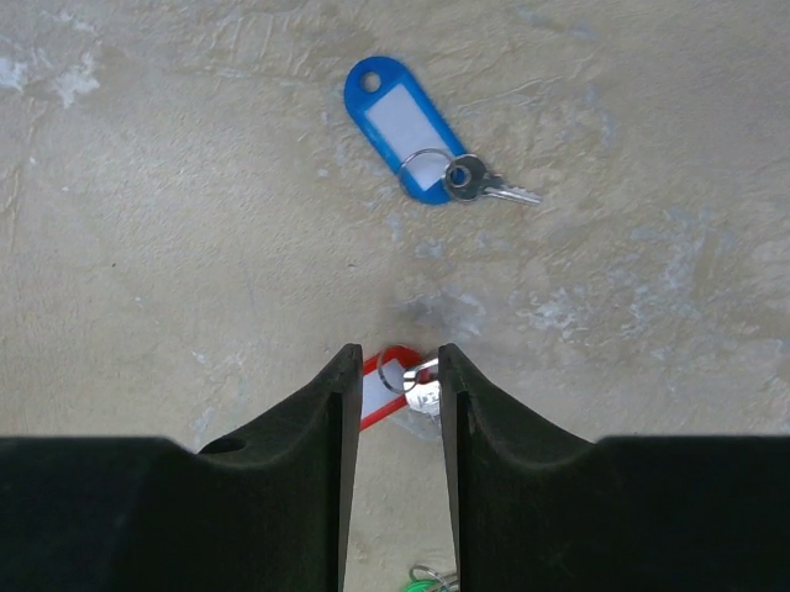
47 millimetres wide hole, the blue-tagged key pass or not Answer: Yes
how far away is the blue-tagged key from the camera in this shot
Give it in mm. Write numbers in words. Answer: One hundred forty-five millimetres
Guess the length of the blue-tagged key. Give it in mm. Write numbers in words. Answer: Forty-two millimetres
